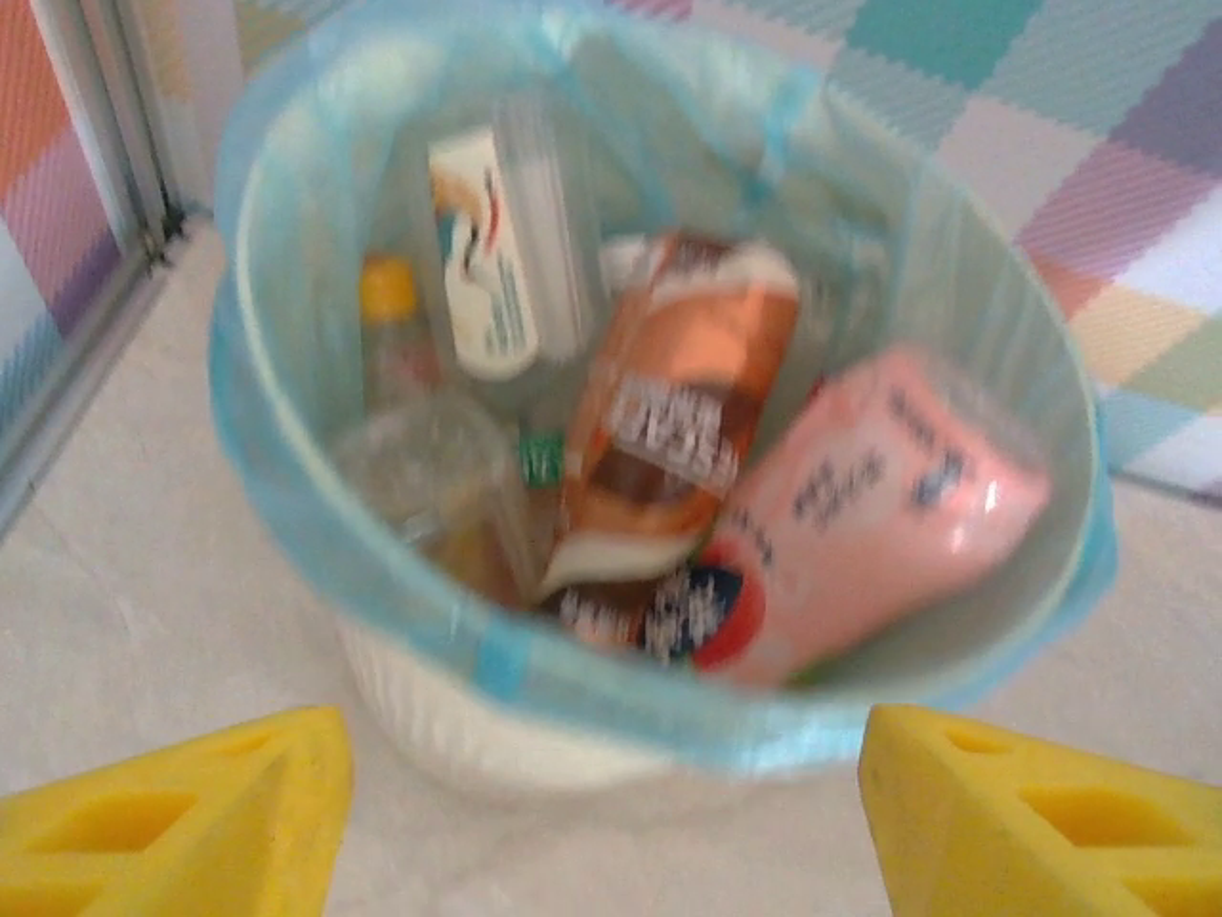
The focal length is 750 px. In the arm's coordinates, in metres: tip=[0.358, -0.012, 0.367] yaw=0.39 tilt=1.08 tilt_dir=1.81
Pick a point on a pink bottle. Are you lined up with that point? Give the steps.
Pink bottle: pixel (905, 486)
Spot straight below the gripper: below the image
Gap right in the image ≈ 0.094 m
Gap up in the image ≈ 0.080 m
Image right, in the arm's axes = (cos(yaw), sin(yaw)) = (cos(0.39), sin(0.39)) = (0.925, 0.380)
Image up, in the arm's axes = (-sin(yaw), cos(yaw)) = (-0.380, 0.925)
Move = gap right × image right + gap up × image up = 0.094 × (0.925, 0.380) + 0.080 × (-0.380, 0.925) = (0.057, 0.110) m
New position = tip + move = (0.358, -0.012) + (0.057, 0.110) = (0.415, 0.098) m
Distance to move = √(0.057² + 0.110²) = 0.124 m
Lined up (within 0.02 m)? 0.124 ≥ 0.02, so no
